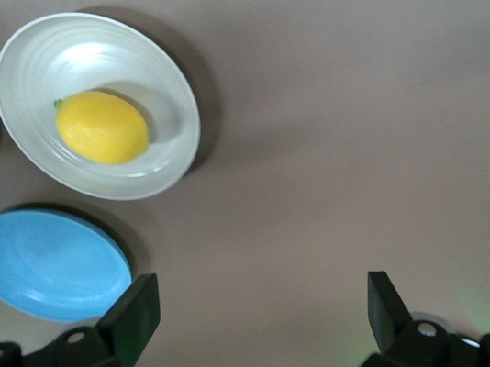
Q1. From the viewpoint of someone looking back toward the camera, is the blue plate @ <56, 264> on their right or left?
A1. right

Q2. Should a stitched panorama frame go on the right or left edge to reveal more space on the side of the gripper opposite the lemon?
A2. right

